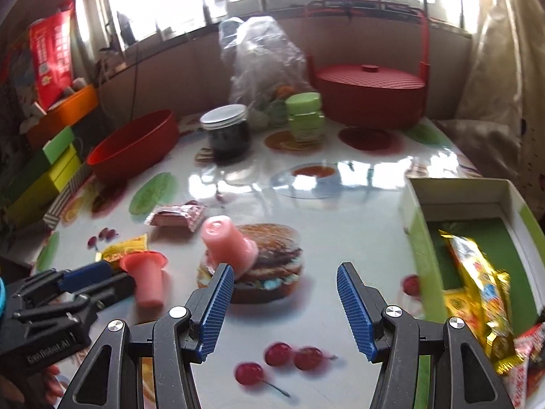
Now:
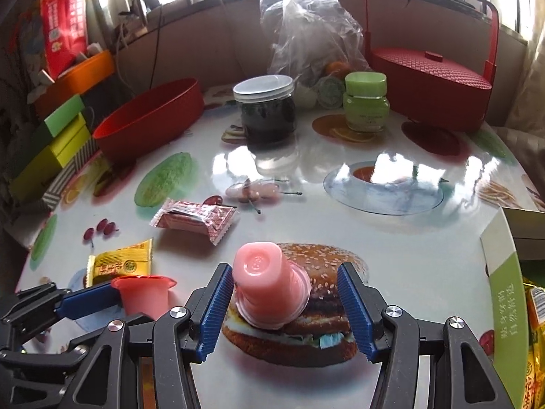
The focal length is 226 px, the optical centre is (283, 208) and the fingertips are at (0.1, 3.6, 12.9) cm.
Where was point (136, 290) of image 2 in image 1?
[138, 264]
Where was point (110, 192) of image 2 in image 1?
[107, 208]
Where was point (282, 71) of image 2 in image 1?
[240, 100]
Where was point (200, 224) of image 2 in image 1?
[181, 217]
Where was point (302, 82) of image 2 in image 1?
[256, 108]
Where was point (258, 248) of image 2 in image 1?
[215, 219]
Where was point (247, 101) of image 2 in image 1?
[212, 128]
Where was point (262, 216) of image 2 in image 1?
[226, 210]
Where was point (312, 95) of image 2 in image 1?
[264, 117]
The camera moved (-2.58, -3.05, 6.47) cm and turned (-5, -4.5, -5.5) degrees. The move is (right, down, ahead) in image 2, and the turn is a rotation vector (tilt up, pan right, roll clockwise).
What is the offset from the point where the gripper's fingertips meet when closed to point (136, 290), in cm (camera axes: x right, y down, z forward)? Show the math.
In image 1: (138, 264)
Lens distortion: too large to triangulate
Estimated depth ~ 11.2 cm
Right of the camera ~ -9.1 cm
Down from the camera ~ 5.1 cm
From the fingertips = (right, down, depth) - fingertips = (-9.1, 5.1, 11.2) - (0.1, 3.6, 12.9) = (-9.2, 1.5, -1.7) cm
Is that point where the fingertips would close? no
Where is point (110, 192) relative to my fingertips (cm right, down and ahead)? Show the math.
In image 1: (107, 208)
Lens distortion: too large to triangulate
Estimated depth ~ 23.6 cm
Right of the camera ~ -23.1 cm
Down from the camera ~ -2.2 cm
From the fingertips = (right, down, depth) - fingertips = (-23.1, -2.2, 23.6) - (0.1, 3.6, 12.9) = (-23.2, -5.8, 10.7) cm
Is that point where the fingertips would close? no
